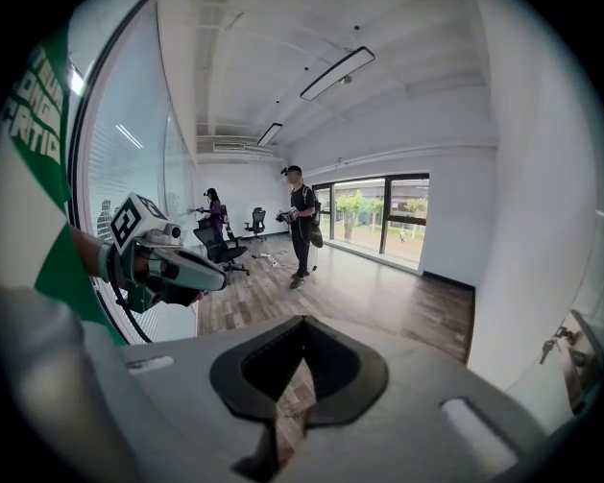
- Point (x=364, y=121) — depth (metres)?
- The depth is 2.25 m.
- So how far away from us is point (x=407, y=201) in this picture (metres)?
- Roughly 2.25 m.
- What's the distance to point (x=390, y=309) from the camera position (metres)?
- Approximately 1.41 m.
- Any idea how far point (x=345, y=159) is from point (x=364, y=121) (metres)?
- Roughly 0.88 m in a straight line.
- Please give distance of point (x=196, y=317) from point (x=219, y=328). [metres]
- Approximately 0.35 m.
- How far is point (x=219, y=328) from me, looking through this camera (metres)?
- The camera is 1.24 m from point (x=219, y=328).
